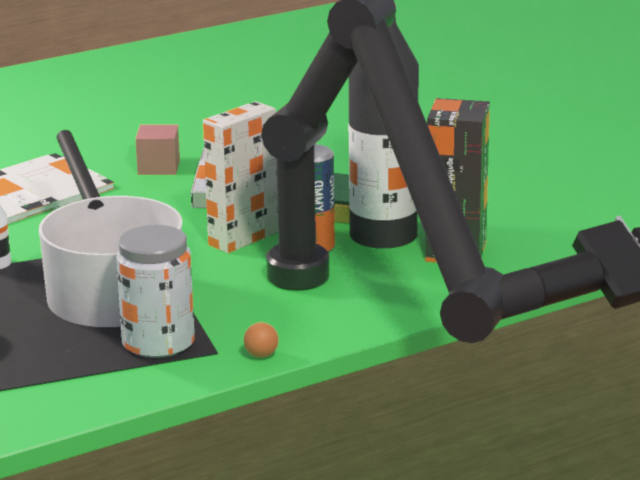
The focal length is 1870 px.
From the lens, the box at pixel (x=239, y=178) is about 7.7 feet away.
As the crow flies, the pot at pixel (x=93, y=231) to the block at pixel (x=157, y=149) is 1.0 feet.
The picture puts the pot at pixel (x=93, y=231) at a depth of 7.6 feet.
The estimated distance from the box at pixel (x=239, y=178) to the spot at (x=287, y=189) is 0.4 feet.
The ball at pixel (x=261, y=340) has a depth from the camera of 6.9 feet.
The distance from the camera to the spot at (x=267, y=89) is 9.6 feet.
